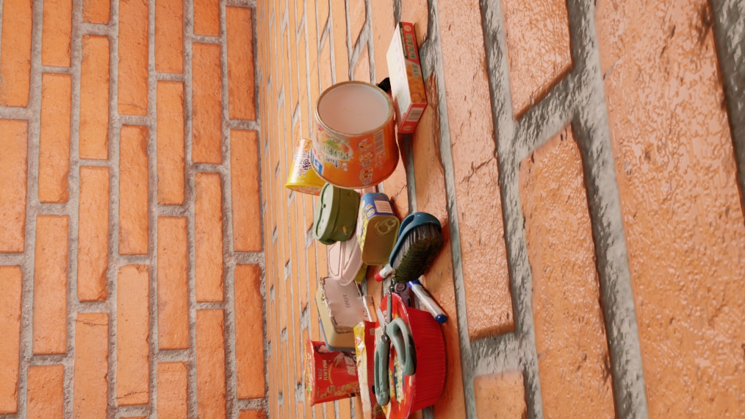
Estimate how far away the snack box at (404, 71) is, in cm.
105.0
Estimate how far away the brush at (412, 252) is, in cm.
97.3
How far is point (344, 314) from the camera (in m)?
1.32
